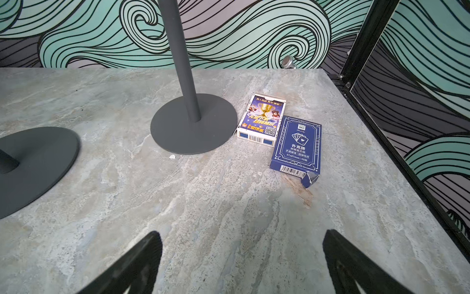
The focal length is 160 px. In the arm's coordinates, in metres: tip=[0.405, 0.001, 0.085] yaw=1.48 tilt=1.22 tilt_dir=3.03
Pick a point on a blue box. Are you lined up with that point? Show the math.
Blue box: pixel (297, 148)
Where the gripper would land if lowered straight down: (235, 266)
Offset right in the image ≈ 0.083 m
Offset up in the image ≈ 0.125 m
Image right, in the arm's axes = (cos(yaw), sin(yaw)) = (cos(1.48), sin(1.48)) = (0.091, 0.996)
Image up, in the arm's axes = (-sin(yaw), cos(yaw)) = (-0.996, 0.091)
Move = offset right × image right + offset up × image up = 0.083 × (0.091, 0.996) + 0.125 × (-0.996, 0.091) = (-0.117, 0.094) m
Target = tip + move = (0.405, 0.001) + (-0.117, 0.094) = (0.288, 0.095) m
Distance to move = √((-0.117)² + 0.094²) = 0.150 m
Lined up (within 0.02 m)? 0.150 ≥ 0.02, so no
